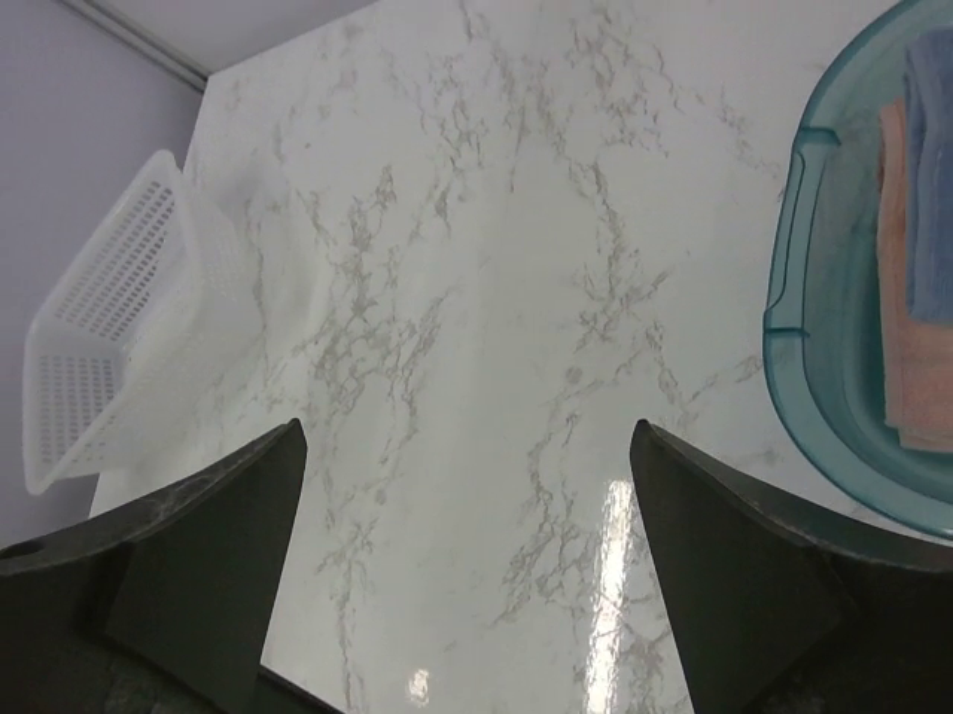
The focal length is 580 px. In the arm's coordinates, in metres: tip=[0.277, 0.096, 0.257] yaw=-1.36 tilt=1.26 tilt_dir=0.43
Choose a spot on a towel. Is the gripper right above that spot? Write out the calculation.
Towel: pixel (928, 82)
Going straight down, the gripper lands at: (703, 504)
Offset right in the picture: about 0.138 m
Offset up in the picture: about 0.166 m
Picture right, in the arm's axes = (cos(yaw), sin(yaw)) = (cos(-1.36), sin(-1.36)) = (0.209, -0.978)
Picture up, in the arm's axes = (-sin(yaw), cos(yaw)) = (0.978, 0.209)
Move = offset right * picture right + offset up * picture up = 0.138 * (0.209, -0.978) + 0.166 * (0.978, 0.209) = (0.191, -0.100) m
Target = tip + move = (0.277, 0.096) + (0.191, -0.100) = (0.468, -0.004) m
Length of the move = sqrt(0.191^2 + (-0.100)^2) = 0.216 m
Lined up (within 0.02 m)? 0.216 >= 0.02, so no
